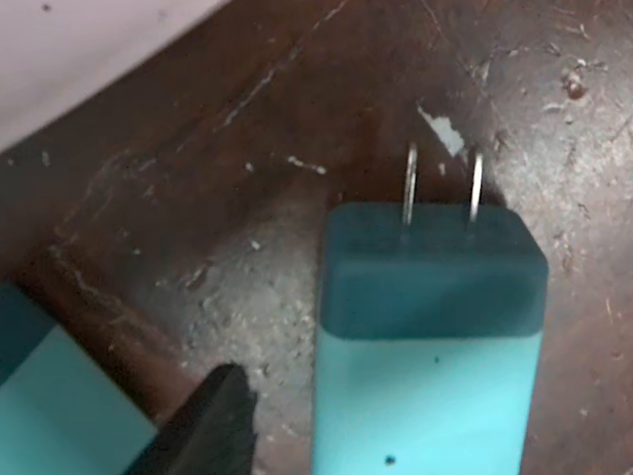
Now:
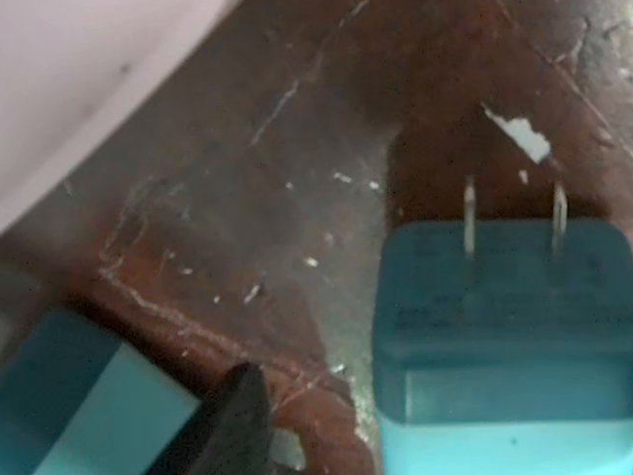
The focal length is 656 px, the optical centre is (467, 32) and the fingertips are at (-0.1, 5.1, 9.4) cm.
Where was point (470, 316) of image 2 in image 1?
[408, 248]
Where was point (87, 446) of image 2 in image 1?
[31, 393]
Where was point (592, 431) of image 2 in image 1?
[500, 348]
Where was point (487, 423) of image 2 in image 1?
[416, 340]
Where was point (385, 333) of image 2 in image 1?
[340, 259]
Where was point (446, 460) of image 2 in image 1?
[377, 384]
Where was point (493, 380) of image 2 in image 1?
[424, 297]
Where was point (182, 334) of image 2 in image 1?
[114, 323]
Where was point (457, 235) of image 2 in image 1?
[390, 207]
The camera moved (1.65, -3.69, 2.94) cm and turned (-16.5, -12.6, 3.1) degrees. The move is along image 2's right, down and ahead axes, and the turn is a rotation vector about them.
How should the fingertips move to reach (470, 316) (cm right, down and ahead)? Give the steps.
Same point in image 1: (408, 248)
Lens distortion: small
Corrected for the turn = (408, 248) rotated by (16.5, 12.6, -3.1) degrees = (559, 51)
Disparity in y = 51 - 316 = -265 px
Pixels from centre = 51 - 32 = 19 px
Depth = (focal length * move down - pixels from centre * move ahead) / disparity = (656 * (-3.69) - 19 * 2.94) / (-265) = (-2420.64 - 55.86) / (-265) = -2476.5 / (-265) = 9.3 cm
Right of the camera: about 0.0 cm
Down from the camera: about 3.8 cm
From the fingertips = (right, down, depth) - fingertips = (0.0, 3.8, 9.3) - (-0.1, 5.1, 9.4) = (0.1, -1.3, -0.1) cm
If I closed now, would that point be between the fingertips? maybe
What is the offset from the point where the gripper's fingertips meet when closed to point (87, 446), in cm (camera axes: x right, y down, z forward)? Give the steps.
Same point in image 1: (31, 393)
Lens distortion: small
Corrected for the turn = (31, 393) rotated by (16.5, 12.6, -3.1) degrees = (258, 167)
Disparity in y = 167 - 446 = -279 px
Pixels from centre = 167 - 32 = 135 px
Depth = (focal length * move down - pixels from centre * move ahead) / disparity = (656 * (-3.69) - 135 * 2.94) / (-279) = (-2420.64 - 396.9) / (-279) = -2817.54 / (-279) = 10.1 cm
Right of the camera: about -5.9 cm
Down from the camera: about 6.0 cm
From the fingertips = (right, down, depth) - fingertips = (-5.9, 6.0, 10.1) - (-0.1, 5.1, 9.4) = (-5.8, 0.9, 0.7) cm
If I closed now, would that point be between the fingertips? no
